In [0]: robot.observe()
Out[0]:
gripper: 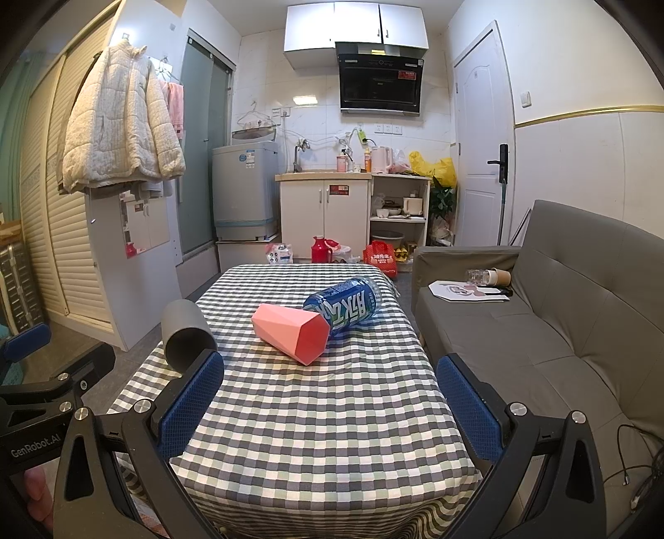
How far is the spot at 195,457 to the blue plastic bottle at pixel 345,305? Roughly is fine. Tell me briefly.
Somewhere around 0.27 m.

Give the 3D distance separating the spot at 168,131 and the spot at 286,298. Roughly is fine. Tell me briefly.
Estimated: 1.10 m.

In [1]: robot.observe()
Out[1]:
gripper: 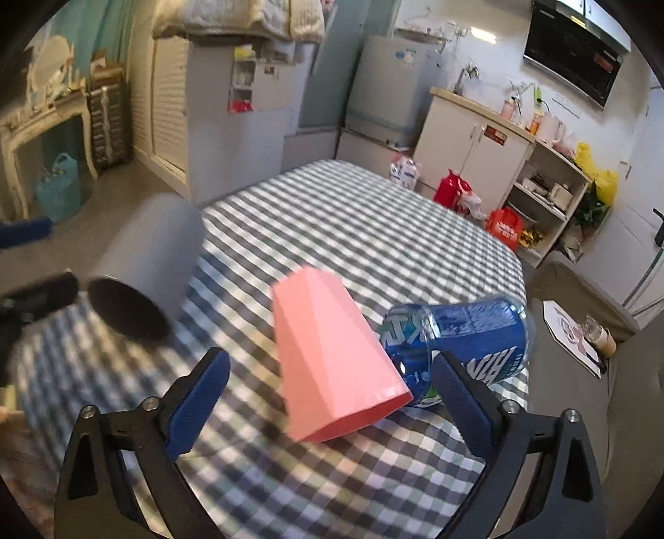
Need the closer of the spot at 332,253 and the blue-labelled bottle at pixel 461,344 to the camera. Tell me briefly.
That's the blue-labelled bottle at pixel 461,344.

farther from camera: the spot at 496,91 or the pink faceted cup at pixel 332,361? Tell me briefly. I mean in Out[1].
The spot at 496,91, by depth.

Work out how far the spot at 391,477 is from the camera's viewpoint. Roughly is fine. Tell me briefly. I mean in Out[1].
Close to 0.12 m.

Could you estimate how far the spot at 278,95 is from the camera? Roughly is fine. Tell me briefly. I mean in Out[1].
1.10 m or so.

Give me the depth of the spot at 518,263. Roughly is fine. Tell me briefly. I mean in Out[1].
Somewhere near 0.34 m.

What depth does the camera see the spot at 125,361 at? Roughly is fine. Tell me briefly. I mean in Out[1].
I'd say 0.13 m.

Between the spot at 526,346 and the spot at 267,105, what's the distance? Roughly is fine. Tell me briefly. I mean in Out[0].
2.66 m or so.

